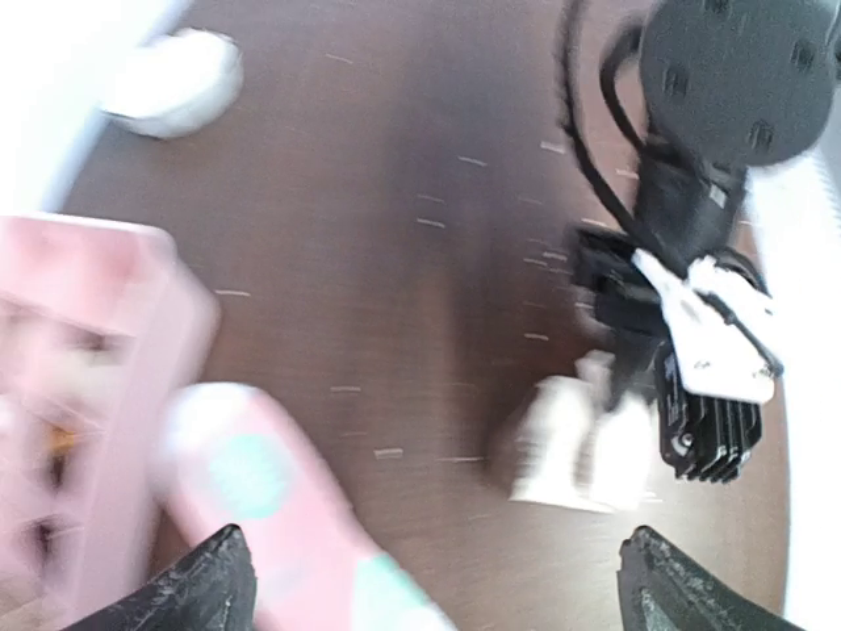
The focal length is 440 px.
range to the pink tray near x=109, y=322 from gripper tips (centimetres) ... 30.0
